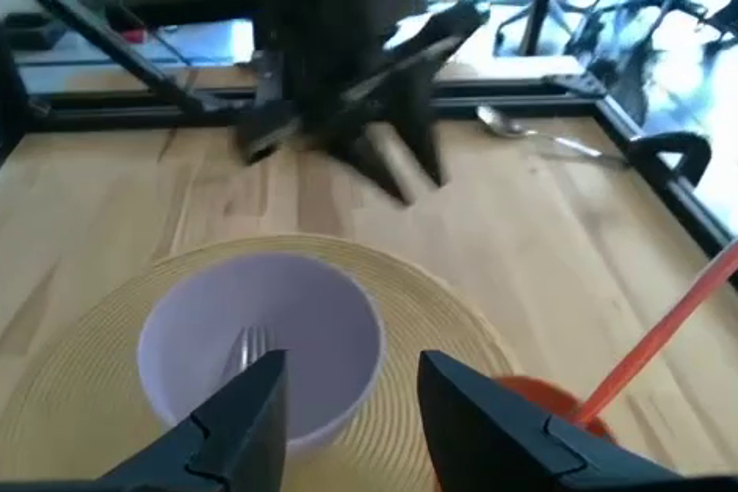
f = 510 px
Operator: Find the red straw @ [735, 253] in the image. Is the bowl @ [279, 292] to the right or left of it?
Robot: Left
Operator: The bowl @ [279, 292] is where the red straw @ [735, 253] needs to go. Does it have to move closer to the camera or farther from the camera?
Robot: Farther
